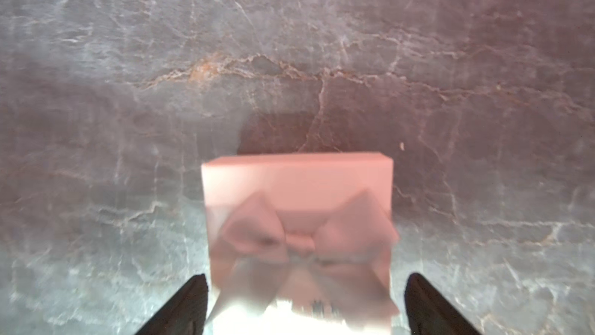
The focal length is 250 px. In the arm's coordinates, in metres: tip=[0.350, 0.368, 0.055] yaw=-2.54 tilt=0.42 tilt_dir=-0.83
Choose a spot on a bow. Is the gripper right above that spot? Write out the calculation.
Bow: pixel (338, 251)
Where the gripper would land: (304, 291)
Error right in the image ≈ 0.013 m
Error up in the image ≈ 0.015 m
Image right, in the arm's axes = (cos(yaw), sin(yaw)) = (cos(-2.54), sin(-2.54)) = (-0.824, -0.566)
Image up, in the arm's axes = (-sin(yaw), cos(yaw)) = (0.566, -0.824)
Move = error right × image right + error up × image up = 0.013 × (-0.824, -0.566) + 0.015 × (0.566, -0.824) = (-0.002, -0.020) m
Goal = tip + move = (0.350, 0.368) + (-0.002, -0.020) = (0.348, 0.348) m
Distance to move = √((-0.002)² + (-0.020)²) = 0.02010 m
Lined up (within 0.02 m)? 0.02010 ≥ 0.02, so no
